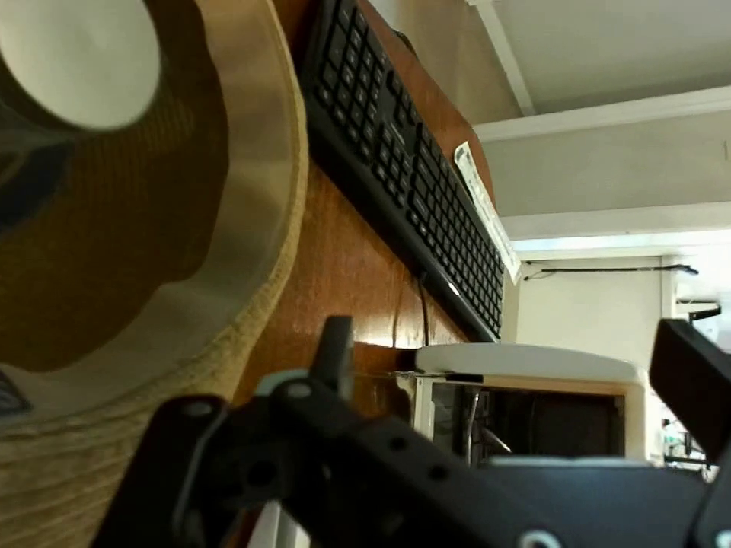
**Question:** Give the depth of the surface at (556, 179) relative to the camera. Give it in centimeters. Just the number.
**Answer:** 216.6

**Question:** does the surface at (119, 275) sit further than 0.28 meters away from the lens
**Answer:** no

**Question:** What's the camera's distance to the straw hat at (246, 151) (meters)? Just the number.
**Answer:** 0.209

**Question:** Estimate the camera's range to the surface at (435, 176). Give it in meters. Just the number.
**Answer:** 0.525

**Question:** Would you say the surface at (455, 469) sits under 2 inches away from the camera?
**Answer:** no

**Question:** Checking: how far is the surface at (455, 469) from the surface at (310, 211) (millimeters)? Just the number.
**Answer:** 313

